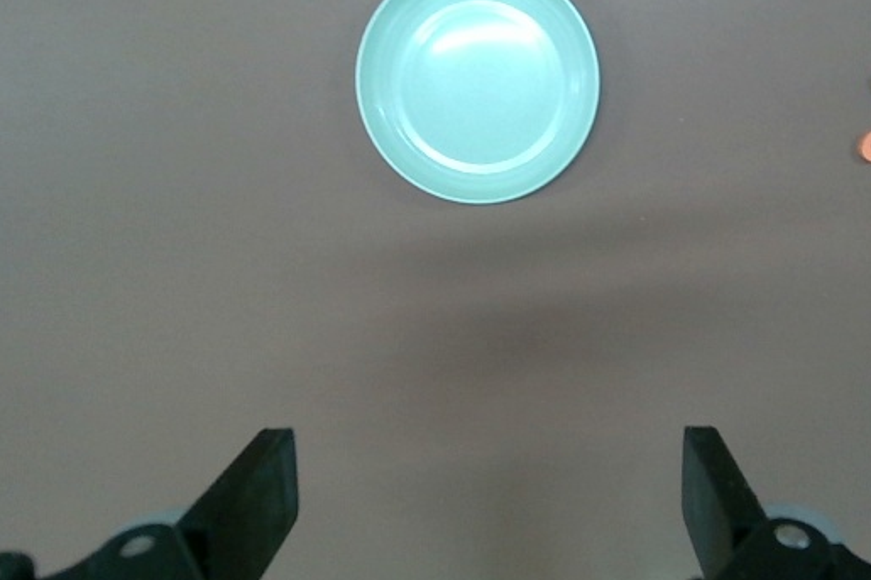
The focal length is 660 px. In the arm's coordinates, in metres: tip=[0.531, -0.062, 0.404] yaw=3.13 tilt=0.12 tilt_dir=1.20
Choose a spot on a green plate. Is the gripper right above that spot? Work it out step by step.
Green plate: at (479, 80)
Where the gripper would land: (539, 176)
Error right in the picture ≈ -0.049 m
Error up in the picture ≈ 0.079 m
Picture right, in the arm's axes = (cos(yaw), sin(yaw)) = (cos(3.13), sin(3.13)) = (-1.000, 0.012)
Picture up, in the arm's axes = (-sin(yaw), cos(yaw)) = (-0.012, -1.000)
Move = error right × picture right + error up × picture up = -0.049 × (-1.000, 0.012) + 0.079 × (-0.012, -1.000) = (0.048, -0.080) m
New position = tip + move = (0.531, -0.062) + (0.048, -0.080) = (0.579, -0.142) m
Distance to move = √(0.048² + (-0.080)²) = 0.093 m
Lined up (within 0.02 m)? 0.093 ≥ 0.02, so no
